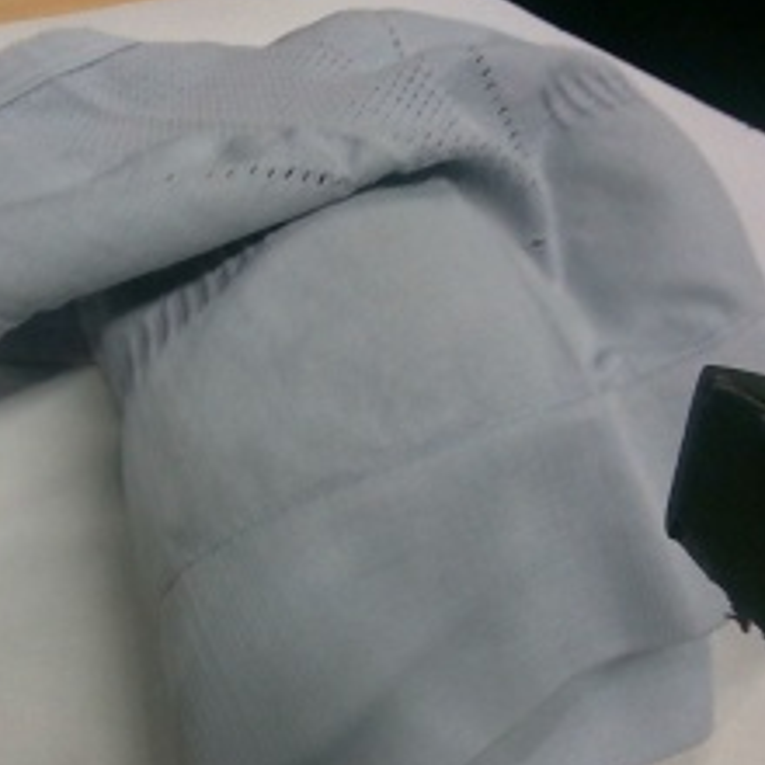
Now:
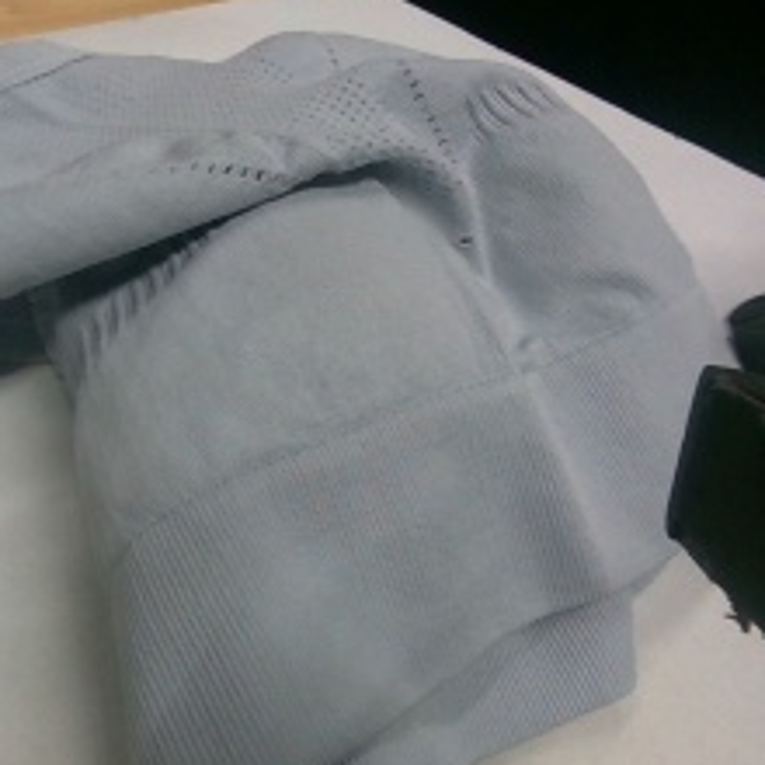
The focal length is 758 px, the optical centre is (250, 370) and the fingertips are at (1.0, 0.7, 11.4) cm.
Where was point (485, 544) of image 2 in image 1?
[557, 579]
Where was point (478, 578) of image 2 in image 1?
[549, 616]
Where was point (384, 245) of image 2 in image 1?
[453, 251]
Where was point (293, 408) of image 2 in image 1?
[356, 431]
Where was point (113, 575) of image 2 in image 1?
[161, 603]
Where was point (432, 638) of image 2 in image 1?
[500, 679]
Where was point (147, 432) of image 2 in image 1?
[200, 454]
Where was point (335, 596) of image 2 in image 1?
[397, 635]
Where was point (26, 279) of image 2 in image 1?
[72, 292]
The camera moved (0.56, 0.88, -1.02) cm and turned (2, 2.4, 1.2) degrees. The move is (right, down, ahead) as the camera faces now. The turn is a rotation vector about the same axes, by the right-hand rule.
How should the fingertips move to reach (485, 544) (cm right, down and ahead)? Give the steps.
Match in image 1: (557, 579)
Lens distortion: small
Corrected for the turn = (557, 579) rotated by (-2, -2.4, -1.2) degrees = (528, 598)
Parallax in y = 598 - 544 = 54 px
Pixels from centre = 598 - 370 = 228 px
Depth = (focal length * move down - pixels from centre * move ahead) / parallax = (758 * 0.88 - 228 * (-1.02)) / 54 = (667.04 - (-232.56)) / 54 = 899.6 / 54 = 16.7 cm
Right of the camera = (x - centre x) * depth / focal length = (485 - 250) * 16.7 / 758 = 5.2 cm
Down from the camera = (y - centre y) * depth / focal length = (544 - 370) * 16.7 / 758 = 3.8 cm
Offset = (right, down, depth) - fingertips = (5.2, 3.8, 16.7) - (1.0, 0.7, 11.4) = (4.2, 3.1, 5.3) cm
Between the fingers? no
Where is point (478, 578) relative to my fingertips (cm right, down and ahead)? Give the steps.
Match in image 1: (549, 616)
Lens distortion: small
Corrected for the turn = (549, 616) rotated by (-2, -2.4, -1.2) degrees = (521, 635)
Parallax in y = 635 - 578 = 57 px
Pixels from centre = 635 - 370 = 265 px
Depth = (focal length * move down - pixels from centre * move ahead) / parallax = (758 * 0.88 - 265 * (-1.02)) / 57 = (667.04 - (-270.3)) / 57 = 937.34 / 57 = 16.4 cm
Right of the camera = (x - centre x) * depth / focal length = (478 - 250) * 16.4 / 758 = 4.9 cm
Down from the camera = (y - centre y) * depth / focal length = (578 - 370) * 16.4 / 758 = 4.5 cm
Offset = (right, down, depth) - fingertips = (4.9, 4.5, 16.4) - (1.0, 0.7, 11.4) = (3.9, 3.8, 5.0) cm
Between the fingers? no
